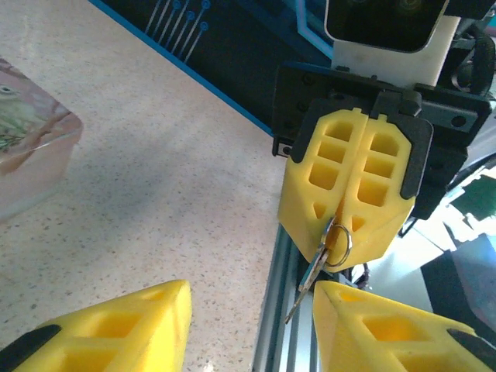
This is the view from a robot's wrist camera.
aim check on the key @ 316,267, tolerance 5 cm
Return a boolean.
True
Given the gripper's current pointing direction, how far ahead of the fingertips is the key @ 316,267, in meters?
Approx. 0.017 m.
